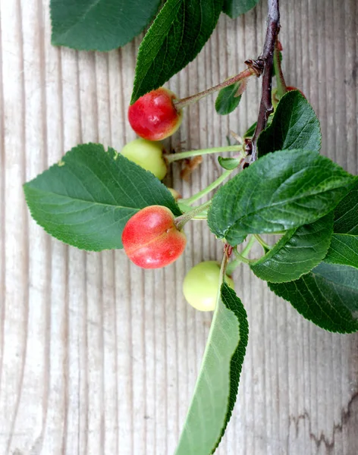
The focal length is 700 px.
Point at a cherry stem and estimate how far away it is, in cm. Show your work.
Location: (214, 89)
Endpoints: (175, 106), (254, 70)
Size in the image = √((254 − 175)² + (106 − 70)²) = 87 px
Actual size ≈ 3.1 cm
Depth = focal length × actual size / size in the image = 700 × 3.1 / 87 = 24.9 cm
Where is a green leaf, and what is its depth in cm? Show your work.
Location: (216, 377)
Endpoints: (198, 454), (234, 292)
Size in the image = √((234 − 198)² + (454 − 292)²) = 166 px
Actual size ≈ 4.9 cm
Depth = focal length × actual size / size in the image = 700 × 4.9 / 166 = 20.7 cm
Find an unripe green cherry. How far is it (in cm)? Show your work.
Location: (203, 285)
Endpoints: (196, 308), (212, 261)
Size in the image = √((212 − 196)² + (308 − 261)²) = 50 px
Actual size ≈ 1.9 cm
Depth = focal length × actual size / size in the image = 700 × 1.9 / 50 = 26.6 cm
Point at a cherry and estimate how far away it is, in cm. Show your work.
Location: (153, 238)
Endpoints: (139, 210), (166, 265)
Size in the image = √((166 − 139)² + (265 − 210)²) = 61 px
Actual size ≈ 1.9 cm
Depth = focal length × actual size / size in the image = 700 × 1.9 / 61 = 21.8 cm
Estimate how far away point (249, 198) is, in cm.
19.9
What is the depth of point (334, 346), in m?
0.292
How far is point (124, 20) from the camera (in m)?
0.255
